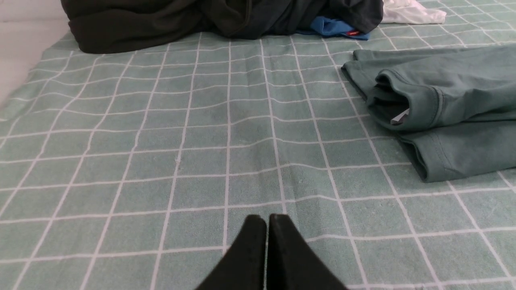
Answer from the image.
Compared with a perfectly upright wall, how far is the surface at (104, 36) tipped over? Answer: About 15°.
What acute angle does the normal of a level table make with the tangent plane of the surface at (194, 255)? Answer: About 90°.
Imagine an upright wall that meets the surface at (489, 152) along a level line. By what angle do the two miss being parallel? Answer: About 65°.
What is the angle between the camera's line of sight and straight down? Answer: About 52°.
